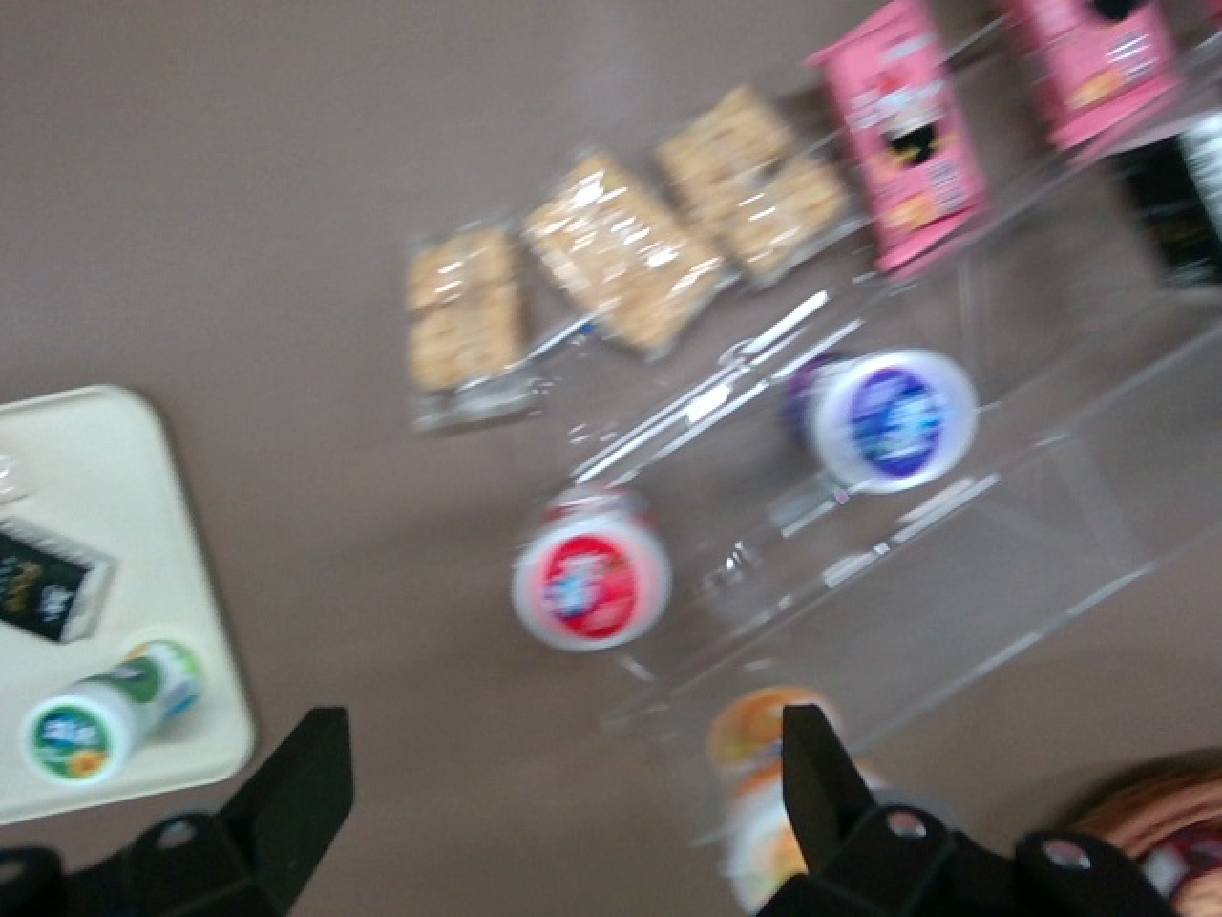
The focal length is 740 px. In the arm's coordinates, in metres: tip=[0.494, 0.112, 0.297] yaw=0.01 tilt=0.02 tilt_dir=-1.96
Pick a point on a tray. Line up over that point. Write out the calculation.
Tray: at (98, 499)
Spot straight below the gripper: (599, 542)
Error right in the image ≈ -0.324 m
Error up in the image ≈ -0.010 m, ignoring height (the point only appears above the landing spot because of the viewpoint)
Image right, in the arm's axes = (cos(yaw), sin(yaw)) = (cos(0.01), sin(0.01)) = (1.000, 0.010)
Image up, in the arm's axes = (-sin(yaw), cos(yaw)) = (-0.010, 1.000)
Move = error right × image right + error up × image up = -0.324 × (1.000, 0.010) + (-0.010) × (-0.010, 1.000) = (-0.324, -0.013) m
Target = tip + move = (0.494, 0.112) + (-0.324, -0.013) = (0.170, 0.099) m
Distance to move = √((-0.324)² + (-0.013)²) = 0.324 m
Lined up to begin with (within 0.02 m)? 0.324 ≥ 0.02, so no
